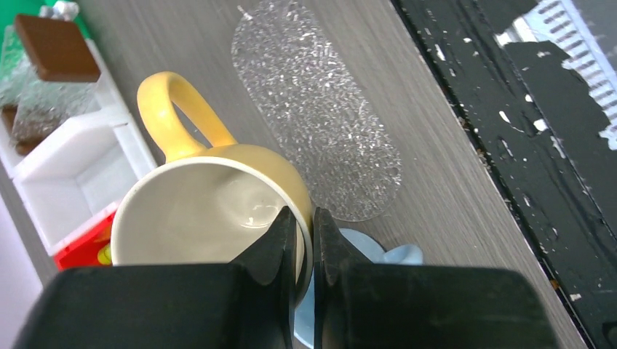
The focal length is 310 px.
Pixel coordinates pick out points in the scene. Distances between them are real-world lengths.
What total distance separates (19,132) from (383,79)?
47.6cm

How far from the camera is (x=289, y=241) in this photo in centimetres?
10.2

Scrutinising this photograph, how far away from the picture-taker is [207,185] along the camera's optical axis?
165 mm

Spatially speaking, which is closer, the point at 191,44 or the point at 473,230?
the point at 473,230

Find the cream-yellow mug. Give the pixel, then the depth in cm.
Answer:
(212, 204), 17.5 cm

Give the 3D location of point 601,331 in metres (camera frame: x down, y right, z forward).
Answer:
(0.157, 0.294, 0.313)

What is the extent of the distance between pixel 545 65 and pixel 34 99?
57.0 cm

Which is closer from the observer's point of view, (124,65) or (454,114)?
(454,114)

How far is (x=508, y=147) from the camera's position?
0.324 metres

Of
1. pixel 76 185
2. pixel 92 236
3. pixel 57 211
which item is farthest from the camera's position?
pixel 76 185

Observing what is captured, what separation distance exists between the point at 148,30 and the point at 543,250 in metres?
0.560

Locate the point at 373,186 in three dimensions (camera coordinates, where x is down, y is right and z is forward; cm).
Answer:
(1.3, 7.6, 36.7)

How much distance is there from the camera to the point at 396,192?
14.19 inches

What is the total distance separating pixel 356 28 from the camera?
1.177ft

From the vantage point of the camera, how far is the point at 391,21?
34.8cm

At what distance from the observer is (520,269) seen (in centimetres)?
33.1

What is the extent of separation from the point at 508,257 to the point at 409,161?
5.75 inches

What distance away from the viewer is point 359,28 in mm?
358
